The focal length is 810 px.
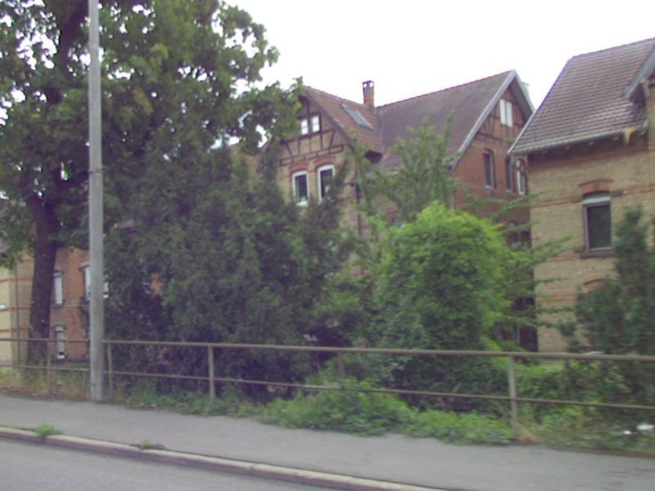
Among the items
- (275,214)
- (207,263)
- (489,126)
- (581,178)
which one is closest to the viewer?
(207,263)

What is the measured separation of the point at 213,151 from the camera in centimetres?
1391

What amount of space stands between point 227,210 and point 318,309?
213 cm

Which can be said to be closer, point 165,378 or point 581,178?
point 165,378

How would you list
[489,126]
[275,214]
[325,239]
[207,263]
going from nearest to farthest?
[207,263] → [275,214] → [325,239] → [489,126]

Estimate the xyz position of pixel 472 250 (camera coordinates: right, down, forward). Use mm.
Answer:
(2203, 93, 13219)

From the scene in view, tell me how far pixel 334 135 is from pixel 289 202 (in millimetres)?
23342

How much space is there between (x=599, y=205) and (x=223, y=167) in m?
18.9

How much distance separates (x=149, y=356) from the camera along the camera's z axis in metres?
12.5

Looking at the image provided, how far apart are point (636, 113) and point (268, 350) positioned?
22.1 metres

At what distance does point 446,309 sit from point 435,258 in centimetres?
78

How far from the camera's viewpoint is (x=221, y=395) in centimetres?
1068

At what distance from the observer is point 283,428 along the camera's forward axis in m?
9.28

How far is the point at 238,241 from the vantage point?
1217 cm

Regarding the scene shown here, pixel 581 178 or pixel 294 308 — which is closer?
pixel 294 308

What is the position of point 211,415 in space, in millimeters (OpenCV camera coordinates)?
(-1493, 2127, 10293)

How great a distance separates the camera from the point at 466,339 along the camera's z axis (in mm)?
13110

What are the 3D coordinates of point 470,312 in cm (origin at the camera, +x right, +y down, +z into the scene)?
(210, 100, 1277)

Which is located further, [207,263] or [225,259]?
[225,259]

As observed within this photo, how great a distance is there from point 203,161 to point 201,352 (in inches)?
144

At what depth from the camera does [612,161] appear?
2909cm

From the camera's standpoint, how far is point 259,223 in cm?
1242

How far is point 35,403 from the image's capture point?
465 inches
